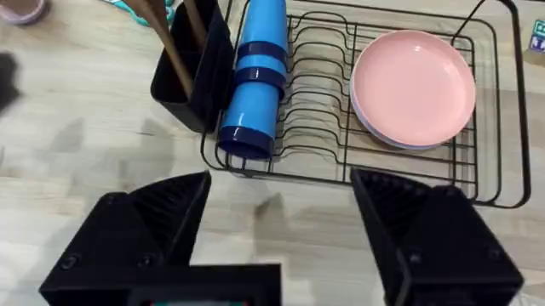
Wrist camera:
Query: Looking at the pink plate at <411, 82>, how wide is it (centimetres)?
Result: About 17.6 cm
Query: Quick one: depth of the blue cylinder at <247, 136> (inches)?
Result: About 15.3 in
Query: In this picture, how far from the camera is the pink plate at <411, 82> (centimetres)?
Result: About 46.9 cm
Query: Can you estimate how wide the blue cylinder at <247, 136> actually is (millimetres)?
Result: About 67 mm
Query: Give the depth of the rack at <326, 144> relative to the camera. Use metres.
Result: About 0.484 m
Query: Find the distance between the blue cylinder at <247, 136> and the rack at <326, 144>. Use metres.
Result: About 0.149 m
